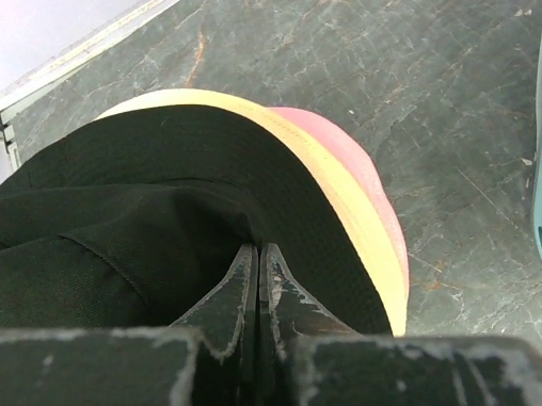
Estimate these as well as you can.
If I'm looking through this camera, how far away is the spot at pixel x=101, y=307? ~13.3 centimeters
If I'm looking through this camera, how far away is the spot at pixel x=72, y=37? ~53.4 centimeters
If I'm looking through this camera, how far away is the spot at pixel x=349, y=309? ~15.3 centimeters
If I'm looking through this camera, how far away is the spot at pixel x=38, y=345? ~3.3 centimeters
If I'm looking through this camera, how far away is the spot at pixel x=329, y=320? ~8.2 centimeters
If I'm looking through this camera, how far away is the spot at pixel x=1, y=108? ~63.5 centimeters
